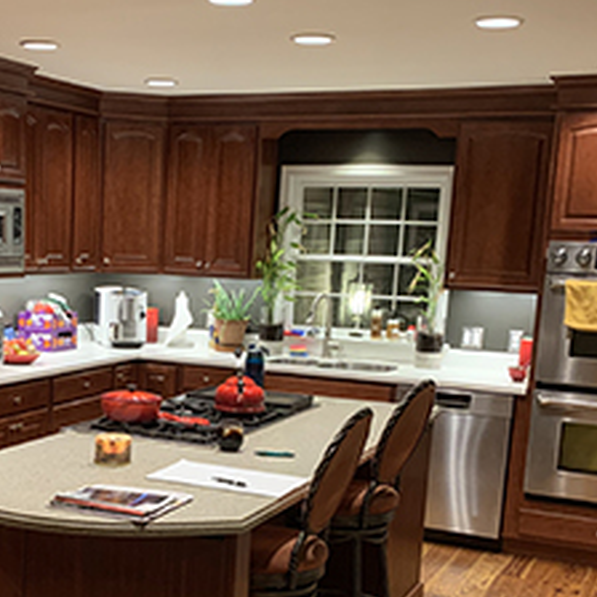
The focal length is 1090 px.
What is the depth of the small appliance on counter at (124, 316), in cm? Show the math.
Endpoints: (118, 285), (118, 346)
Actual size ~ 35.4 cm
Apparent size = 346 - 285 = 61 px
Depth = focal length * actual size / apparent size = 1090 * 35.4 / 61 = 632.6 cm
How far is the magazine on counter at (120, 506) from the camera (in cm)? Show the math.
Endpoints: (56, 493), (178, 508)
Actual size ~ 31.4 cm
Apparent size = sqrt((178 - 56)**2 + (508 - 493)**2) = 123 px
Depth = focal length * actual size / apparent size = 1090 * 31.4 / 123 = 278.3 cm
